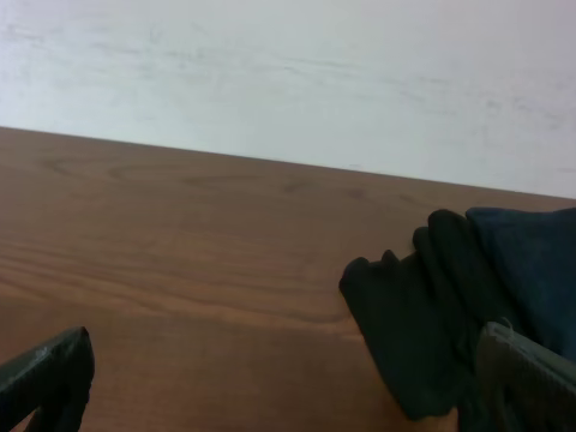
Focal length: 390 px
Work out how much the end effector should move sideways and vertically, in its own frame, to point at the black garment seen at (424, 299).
The alignment correction needed for the black garment seen at (424, 299) in the end effector's frame is 127 millimetres right and 142 millimetres down.

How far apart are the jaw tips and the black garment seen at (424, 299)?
The black garment seen at (424, 299) lies roughly 286 millimetres from the fingertips.

